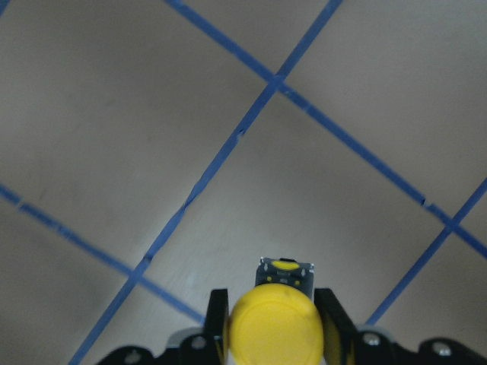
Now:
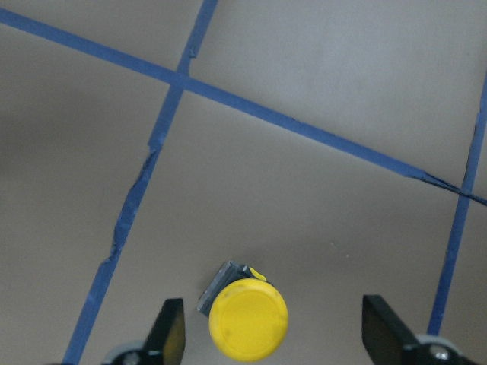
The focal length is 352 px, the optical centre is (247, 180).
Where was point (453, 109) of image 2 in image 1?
out of view
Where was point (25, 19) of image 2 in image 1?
out of view
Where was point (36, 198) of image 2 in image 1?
out of view
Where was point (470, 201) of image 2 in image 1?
out of view
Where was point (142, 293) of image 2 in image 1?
[359, 18]
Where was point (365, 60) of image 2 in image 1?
out of view
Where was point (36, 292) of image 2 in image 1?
out of view
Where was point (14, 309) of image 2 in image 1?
out of view
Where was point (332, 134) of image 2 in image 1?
out of view
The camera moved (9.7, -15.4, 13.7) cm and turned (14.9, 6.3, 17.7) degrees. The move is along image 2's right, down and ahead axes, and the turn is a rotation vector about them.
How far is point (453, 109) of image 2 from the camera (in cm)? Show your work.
In image 1: out of view, so can't triangulate
Depth ≈ 28.3 cm
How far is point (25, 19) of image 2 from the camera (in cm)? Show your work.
In image 1: out of view, so can't triangulate
Depth ≈ 23.2 cm
